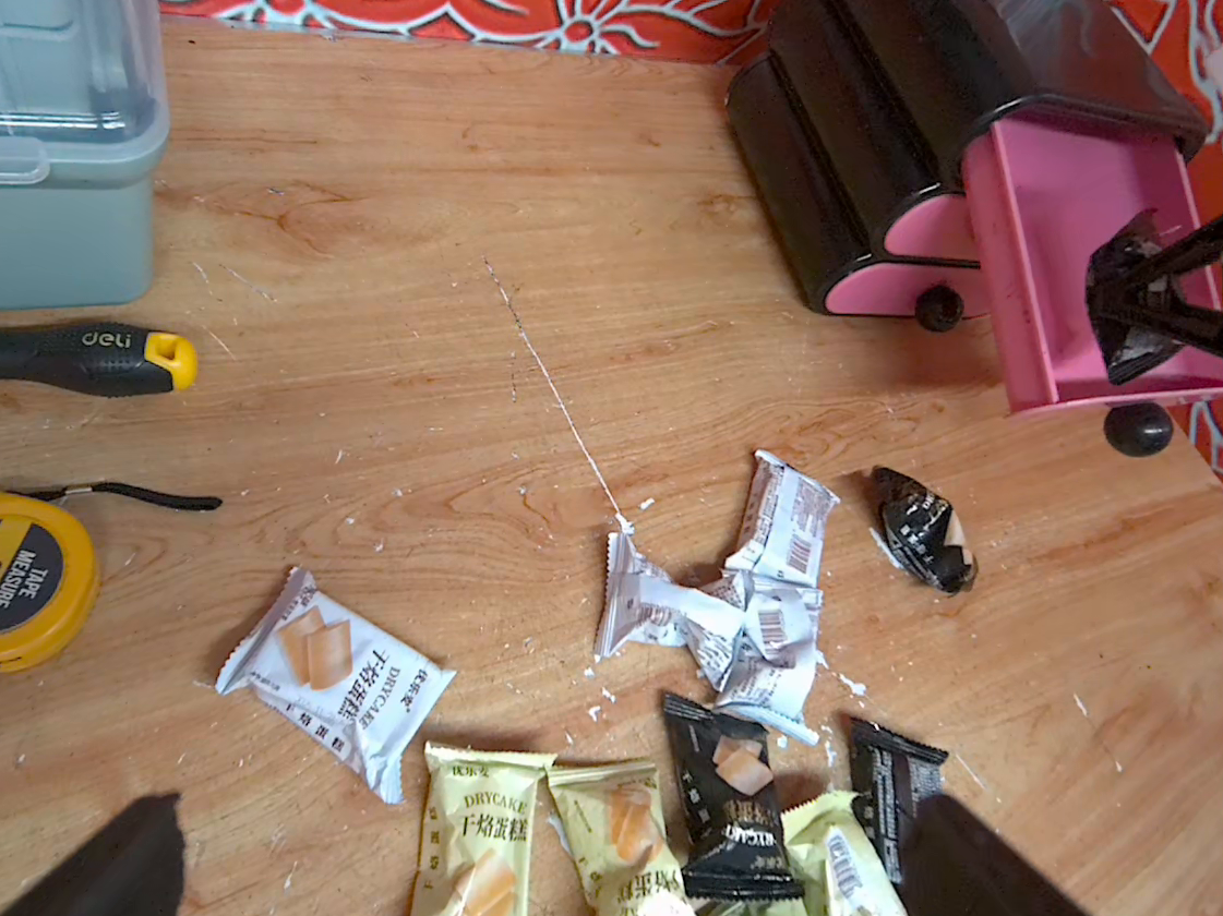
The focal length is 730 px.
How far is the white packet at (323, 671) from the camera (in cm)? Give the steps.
Real span: about 7.6 cm
Edge pixels: (255, 626), (416, 732)
Span in pixels = sqrt((416 - 255)^2 + (732 - 626)^2) = 193 px
Depth = focal length * real span / span in pixels = 730 * 7.6 / 193 = 28.7 cm
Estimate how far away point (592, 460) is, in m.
0.404
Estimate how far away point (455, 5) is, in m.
0.542
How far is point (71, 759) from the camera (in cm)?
26.6
